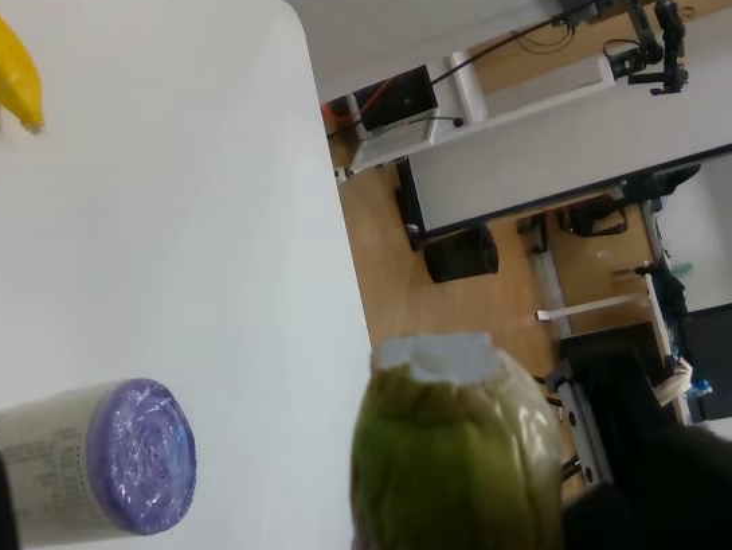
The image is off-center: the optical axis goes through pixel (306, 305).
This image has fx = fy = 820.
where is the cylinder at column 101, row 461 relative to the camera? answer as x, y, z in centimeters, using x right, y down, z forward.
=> (-8.0, 6.1, 32.0)
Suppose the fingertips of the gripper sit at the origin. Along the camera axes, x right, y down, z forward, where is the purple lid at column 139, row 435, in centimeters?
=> (-7.2, 2.5, 21.5)
